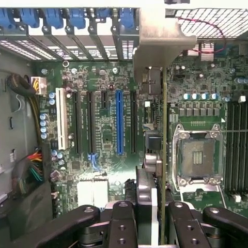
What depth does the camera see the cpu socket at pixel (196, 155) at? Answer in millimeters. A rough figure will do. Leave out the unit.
298
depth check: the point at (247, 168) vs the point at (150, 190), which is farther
point at (247, 168)
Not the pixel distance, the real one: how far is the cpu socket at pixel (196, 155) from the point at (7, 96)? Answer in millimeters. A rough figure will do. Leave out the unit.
261
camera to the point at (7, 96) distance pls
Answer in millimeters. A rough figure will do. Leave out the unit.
240
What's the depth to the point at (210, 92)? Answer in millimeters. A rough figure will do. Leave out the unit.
291
